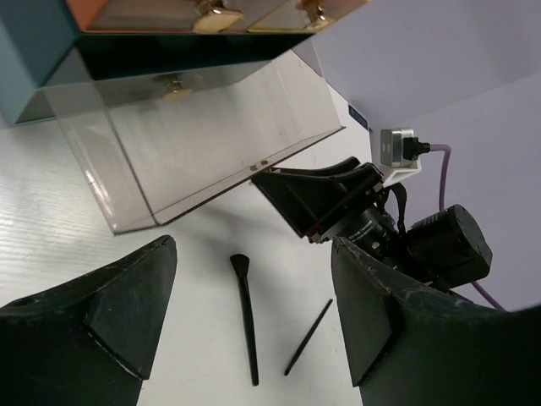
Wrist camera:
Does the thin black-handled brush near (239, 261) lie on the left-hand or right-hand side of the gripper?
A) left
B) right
A
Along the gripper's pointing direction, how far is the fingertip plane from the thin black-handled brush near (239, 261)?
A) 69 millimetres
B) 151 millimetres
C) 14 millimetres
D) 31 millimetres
B
